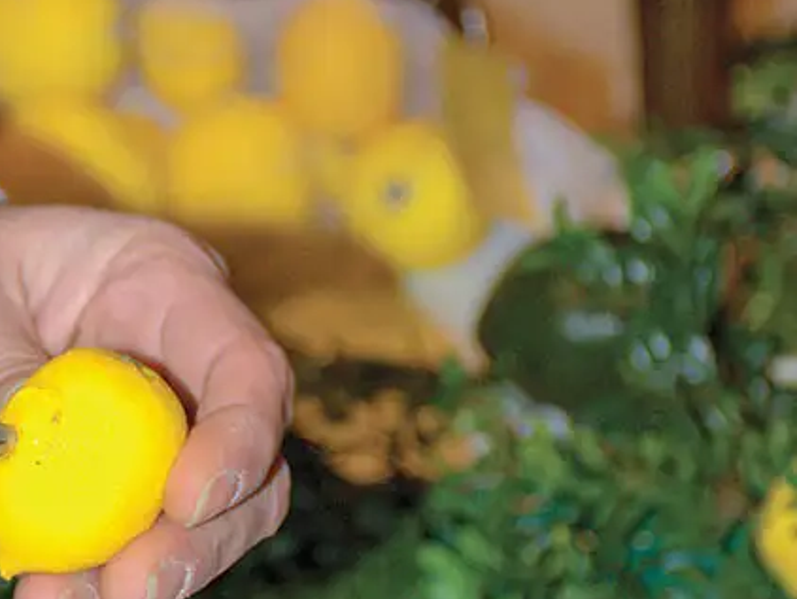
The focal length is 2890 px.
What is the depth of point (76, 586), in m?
0.637
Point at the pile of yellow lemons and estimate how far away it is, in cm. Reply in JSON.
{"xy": [221, 108], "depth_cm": 101.4}
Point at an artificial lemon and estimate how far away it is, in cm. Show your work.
Pixel: (80, 463)
Edge pixels: (8, 579), (140, 365)
Apparent span = √((140 - 8)² + (579 - 365)²) = 251 px
Real span ≈ 5.4 cm
Depth = focal length × real span / apparent span = 2890 × 5.4 / 251 = 62.2 cm
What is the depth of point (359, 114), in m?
1.019
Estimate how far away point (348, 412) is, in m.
0.829
